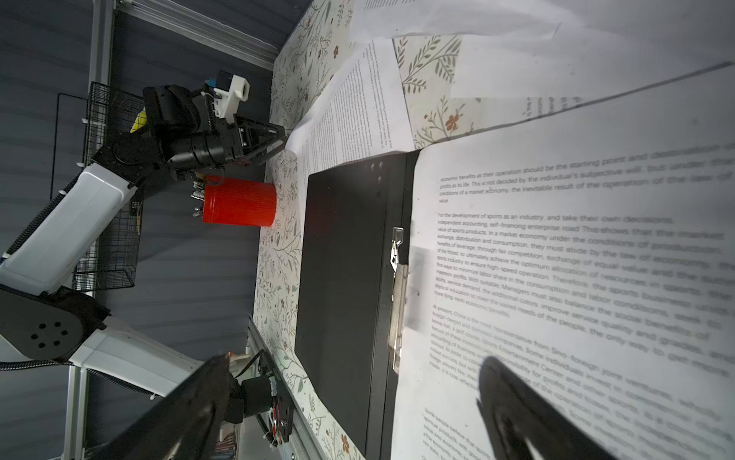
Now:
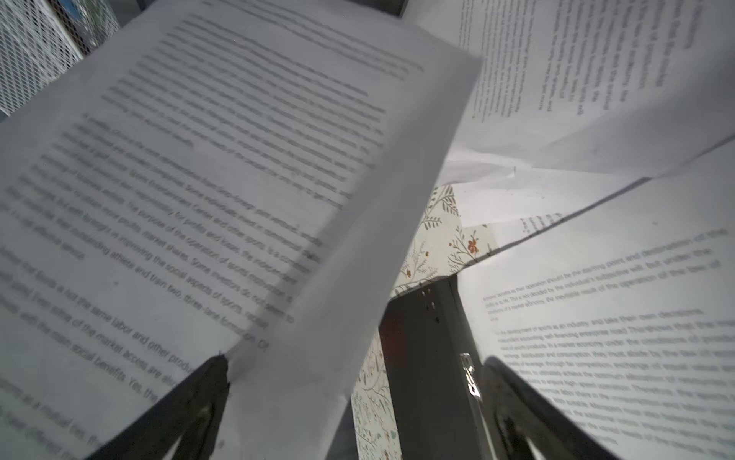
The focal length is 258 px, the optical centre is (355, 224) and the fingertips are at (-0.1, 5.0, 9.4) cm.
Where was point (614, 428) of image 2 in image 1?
[513, 306]
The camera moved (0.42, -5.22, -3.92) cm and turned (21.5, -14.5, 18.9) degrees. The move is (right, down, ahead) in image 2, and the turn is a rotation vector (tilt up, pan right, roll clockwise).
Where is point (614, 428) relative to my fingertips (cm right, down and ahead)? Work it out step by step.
In image 1: (513, 306)
Lens distortion: small
Corrected for the turn = (513, 306) rotated by (-21.5, 14.5, -18.9) degrees = (722, 370)
Shift in x = 722 - 614 = 108 px
Pixels from centre = 722 - 355 = 367 px
Depth = (focal length * move right - pixels from centre * move ahead) / shift = (258 * 0.42 - 367 * (-3.92)) / 108 = (108.36 - (-1438.64)) / 108 = 1547 / 108 = 14.3 cm
Right of the camera ~ 14.4 cm
Down from the camera ~ 10.5 cm
Offset = (right, down, depth) - fingertips = (14.4, 10.5, 14.3) - (-0.1, 5.0, 9.4) = (14.5, 5.5, 4.9) cm
Between the fingers? no
